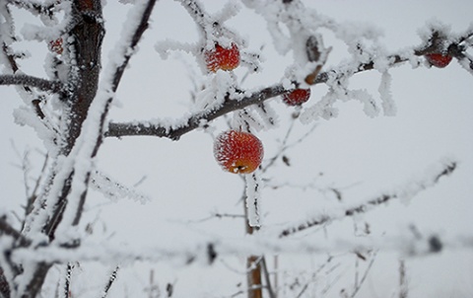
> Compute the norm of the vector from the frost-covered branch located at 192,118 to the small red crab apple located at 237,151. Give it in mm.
It comes to 101 mm.
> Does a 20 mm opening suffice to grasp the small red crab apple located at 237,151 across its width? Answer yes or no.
no
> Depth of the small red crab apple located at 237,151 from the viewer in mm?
492 mm, roughly.
